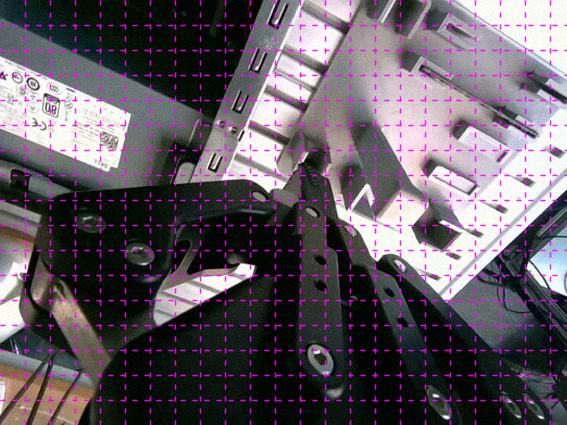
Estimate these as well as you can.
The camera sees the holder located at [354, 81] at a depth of 13 in.
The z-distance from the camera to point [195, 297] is 19 in.
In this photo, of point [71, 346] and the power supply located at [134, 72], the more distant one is the power supply located at [134, 72].
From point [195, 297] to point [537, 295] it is 47 in.
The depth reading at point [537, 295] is 46 in.
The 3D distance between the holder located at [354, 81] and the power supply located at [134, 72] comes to 8 in.
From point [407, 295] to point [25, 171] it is 9 in.
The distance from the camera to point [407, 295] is 4 in.
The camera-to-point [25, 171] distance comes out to 8 in.
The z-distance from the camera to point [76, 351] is 3 in.
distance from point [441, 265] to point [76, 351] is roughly 18 in
